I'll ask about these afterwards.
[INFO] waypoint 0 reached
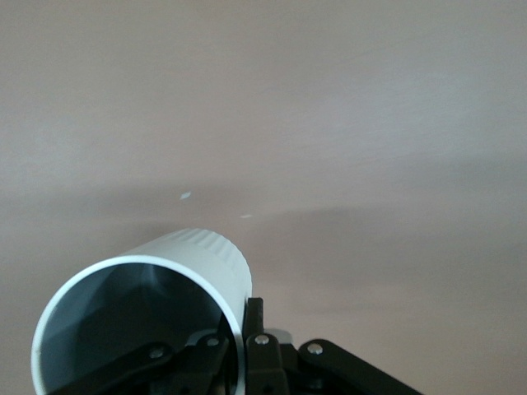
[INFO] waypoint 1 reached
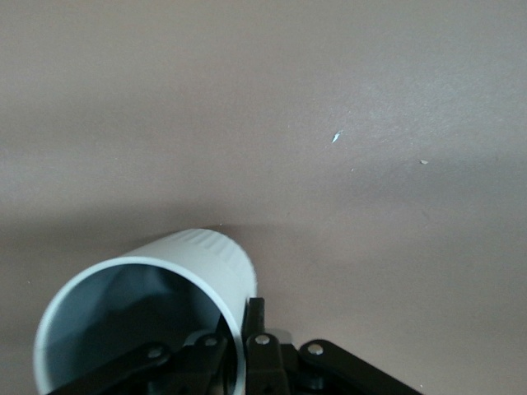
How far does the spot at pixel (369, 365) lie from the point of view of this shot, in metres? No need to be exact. Approximately 0.10 meters.
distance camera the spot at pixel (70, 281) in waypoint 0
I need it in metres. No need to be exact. Approximately 0.13 meters.
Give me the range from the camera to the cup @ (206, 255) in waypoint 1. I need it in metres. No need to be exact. Approximately 0.17 meters.
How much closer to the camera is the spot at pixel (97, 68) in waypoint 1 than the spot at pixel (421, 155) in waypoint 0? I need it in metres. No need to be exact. 0.10 meters.
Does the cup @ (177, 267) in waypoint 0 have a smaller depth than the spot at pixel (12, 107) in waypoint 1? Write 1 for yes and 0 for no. 1
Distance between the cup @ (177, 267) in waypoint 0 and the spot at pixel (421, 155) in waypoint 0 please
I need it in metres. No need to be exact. Approximately 0.28 meters.
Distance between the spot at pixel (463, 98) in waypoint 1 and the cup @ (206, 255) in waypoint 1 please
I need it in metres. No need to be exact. Approximately 0.20 meters.
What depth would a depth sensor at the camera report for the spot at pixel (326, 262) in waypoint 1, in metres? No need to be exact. Approximately 0.23 meters.
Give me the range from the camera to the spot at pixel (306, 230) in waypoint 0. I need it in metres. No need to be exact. Approximately 0.33 meters.
